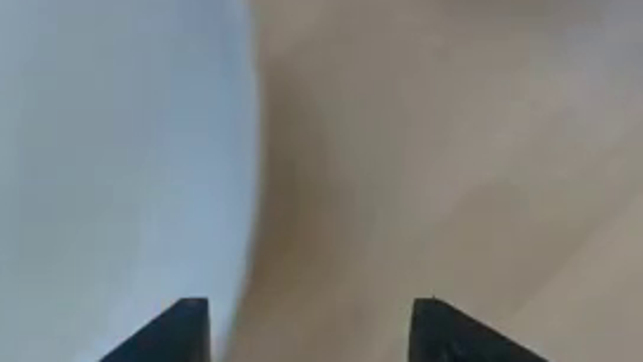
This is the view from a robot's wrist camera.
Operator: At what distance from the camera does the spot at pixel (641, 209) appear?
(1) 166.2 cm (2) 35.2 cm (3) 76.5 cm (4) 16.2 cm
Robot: 4
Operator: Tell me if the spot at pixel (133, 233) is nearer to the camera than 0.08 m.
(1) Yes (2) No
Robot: 2
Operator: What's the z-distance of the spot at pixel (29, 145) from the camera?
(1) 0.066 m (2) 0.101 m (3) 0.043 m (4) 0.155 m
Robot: 4
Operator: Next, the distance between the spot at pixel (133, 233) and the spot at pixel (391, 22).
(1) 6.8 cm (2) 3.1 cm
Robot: 1
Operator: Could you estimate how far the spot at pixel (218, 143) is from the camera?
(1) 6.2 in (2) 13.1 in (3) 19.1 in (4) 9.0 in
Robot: 1
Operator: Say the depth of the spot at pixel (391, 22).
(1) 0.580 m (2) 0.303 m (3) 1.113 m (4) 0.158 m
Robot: 4
